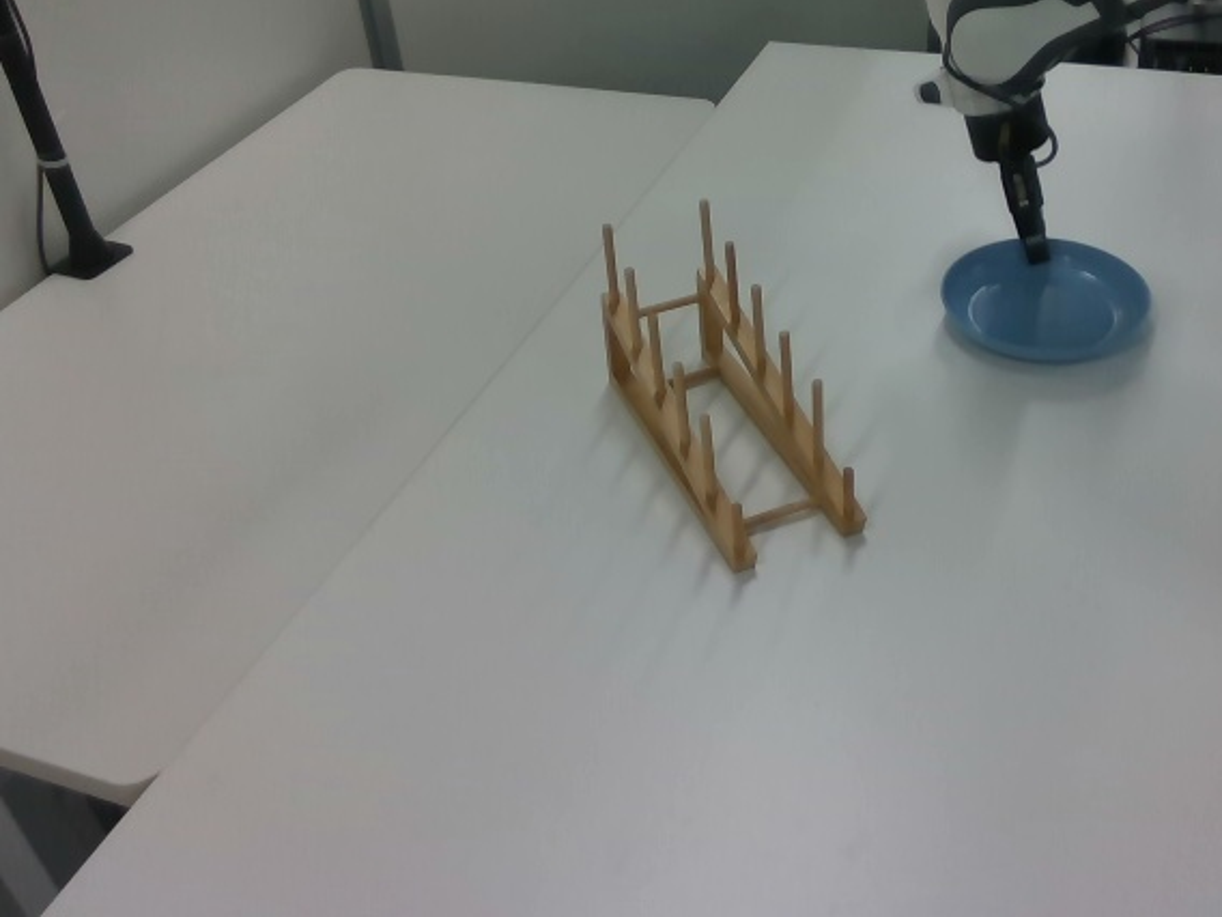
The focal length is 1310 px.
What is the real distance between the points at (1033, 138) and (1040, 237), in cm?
11.3
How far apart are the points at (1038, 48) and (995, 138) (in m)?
0.195
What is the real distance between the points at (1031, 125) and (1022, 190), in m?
0.062
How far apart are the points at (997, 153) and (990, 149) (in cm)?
0.8
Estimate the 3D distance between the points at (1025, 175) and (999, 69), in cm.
20.1
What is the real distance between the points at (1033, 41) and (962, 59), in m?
0.066
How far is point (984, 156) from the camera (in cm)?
129.2
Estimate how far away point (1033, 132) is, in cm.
126.6
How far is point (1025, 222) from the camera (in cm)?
129.5
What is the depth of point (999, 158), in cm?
128.1
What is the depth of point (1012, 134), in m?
1.263
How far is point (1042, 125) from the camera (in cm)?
127.1
